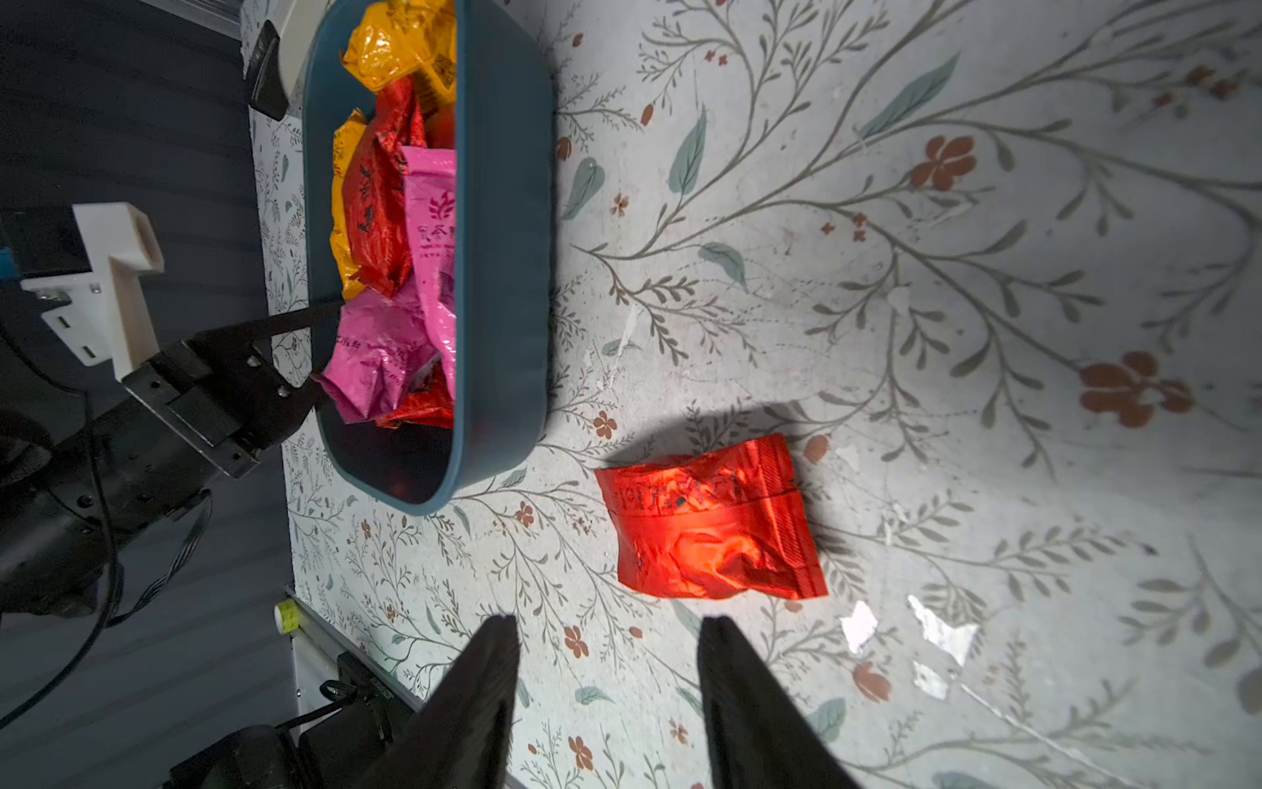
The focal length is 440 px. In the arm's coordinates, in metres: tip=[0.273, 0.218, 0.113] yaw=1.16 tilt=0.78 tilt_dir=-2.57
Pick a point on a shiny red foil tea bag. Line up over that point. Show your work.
Shiny red foil tea bag: pixel (707, 516)
Spot straight below the gripper: (764, 523)
Offset right in the image ≈ -0.019 m
Offset up in the image ≈ 0.001 m
Image right, in the arm's axes = (cos(yaw), sin(yaw)) = (cos(1.16), sin(1.16)) = (0.399, 0.917)
Image up, in the arm's axes = (-sin(yaw), cos(yaw)) = (-0.917, 0.399)
Move = offset right × image right + offset up × image up = -0.019 × (0.399, 0.917) + 0.001 × (-0.917, 0.399) = (-0.008, -0.017) m
Target = tip + move = (0.273, 0.218) + (-0.008, -0.017) = (0.265, 0.201) m
Distance to move = √((-0.008)² + (-0.017)²) = 0.019 m
Lined up to begin with (within 0.02 m)? 0.019 < 0.02, so yes
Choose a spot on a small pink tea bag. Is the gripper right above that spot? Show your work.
Small pink tea bag: pixel (383, 359)
Spot straight below the gripper: (764, 523)
Offset right in the image ≈ -0.187 m
Offset up in the image ≈ 0.055 m
Image right, in the arm's axes = (cos(yaw), sin(yaw)) = (cos(1.16), sin(1.16)) = (0.399, 0.917)
Image up, in the arm's axes = (-sin(yaw), cos(yaw)) = (-0.917, 0.399)
Move = offset right × image right + offset up × image up = -0.187 × (0.399, 0.917) + 0.055 × (-0.917, 0.399) = (-0.125, -0.150) m
Target = tip + move = (0.273, 0.218) + (-0.125, -0.150) = (0.148, 0.068) m
Distance to move = √((-0.125)² + (-0.150)²) = 0.195 m
Lined up (within 0.02 m)? 0.195 ≥ 0.02, so no
